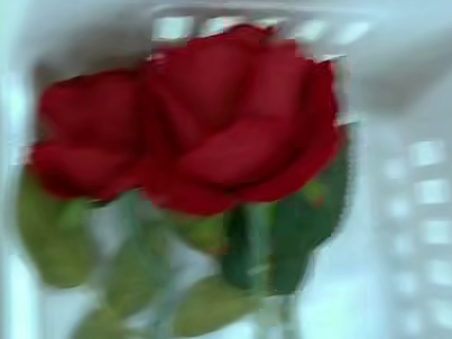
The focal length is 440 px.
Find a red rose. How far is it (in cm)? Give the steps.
Location: (93, 136)
Endpoints: (86, 75), (86, 197)
Size in pixels = 197 - 75 = 122 px
Physical size ≈ 6.2 cm
Depth = focal length * physical size / size in pixels = 440 * 6.2 / 122 = 22.4 cm
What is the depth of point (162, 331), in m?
0.25
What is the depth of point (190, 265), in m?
0.26
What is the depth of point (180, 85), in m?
0.19
